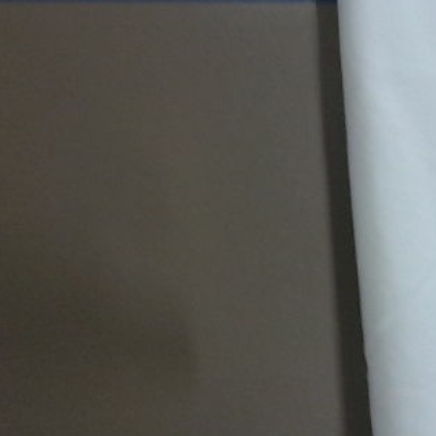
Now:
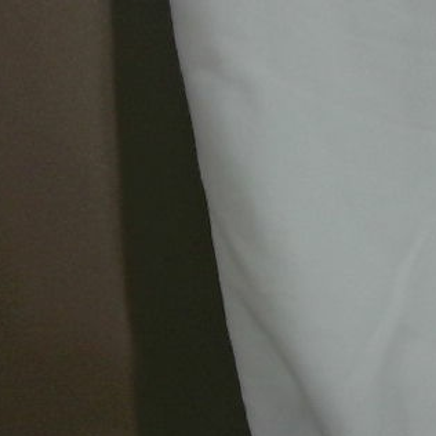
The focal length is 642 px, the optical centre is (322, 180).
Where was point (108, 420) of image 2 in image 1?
out of view
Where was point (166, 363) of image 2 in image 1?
out of view
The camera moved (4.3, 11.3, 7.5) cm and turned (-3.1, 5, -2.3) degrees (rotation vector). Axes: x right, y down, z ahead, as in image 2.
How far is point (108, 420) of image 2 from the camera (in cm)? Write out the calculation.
Match in image 1: out of view, so can't triangulate
Depth by eye ~ 16.2 cm
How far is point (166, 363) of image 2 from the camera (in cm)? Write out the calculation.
Match in image 1: out of view, so can't triangulate
Depth by eye ~ 17.0 cm
